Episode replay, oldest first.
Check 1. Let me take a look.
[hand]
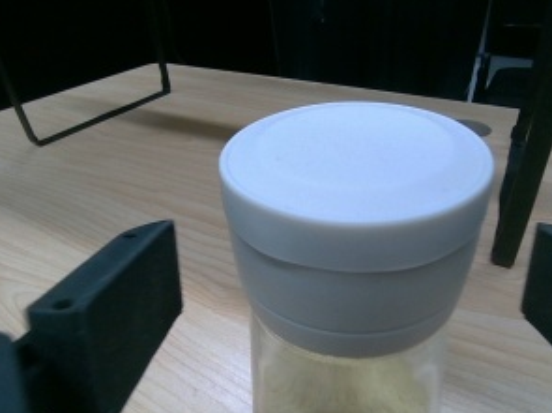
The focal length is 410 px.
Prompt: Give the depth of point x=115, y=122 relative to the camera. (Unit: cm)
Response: 58

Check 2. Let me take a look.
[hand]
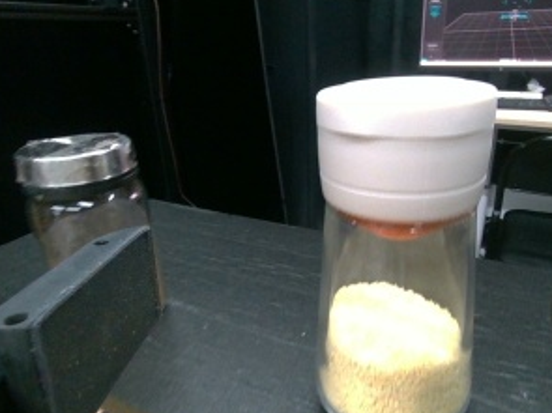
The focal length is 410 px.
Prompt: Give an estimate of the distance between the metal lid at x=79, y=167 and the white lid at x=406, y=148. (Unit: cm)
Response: 16

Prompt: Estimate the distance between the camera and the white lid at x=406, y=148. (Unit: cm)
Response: 12

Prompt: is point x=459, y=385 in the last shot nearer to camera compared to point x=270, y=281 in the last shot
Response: yes

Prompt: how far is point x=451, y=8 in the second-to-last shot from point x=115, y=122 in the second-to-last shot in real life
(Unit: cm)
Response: 189

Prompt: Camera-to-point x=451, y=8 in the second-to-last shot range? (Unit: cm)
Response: 189

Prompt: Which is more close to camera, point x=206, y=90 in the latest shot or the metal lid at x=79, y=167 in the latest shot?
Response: metal lid at x=79, y=167 in the latest shot

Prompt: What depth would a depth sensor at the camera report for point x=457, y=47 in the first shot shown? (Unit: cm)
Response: 195

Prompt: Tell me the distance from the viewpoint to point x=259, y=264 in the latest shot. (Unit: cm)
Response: 32

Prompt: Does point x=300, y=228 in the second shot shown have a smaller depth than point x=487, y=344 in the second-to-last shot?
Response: no

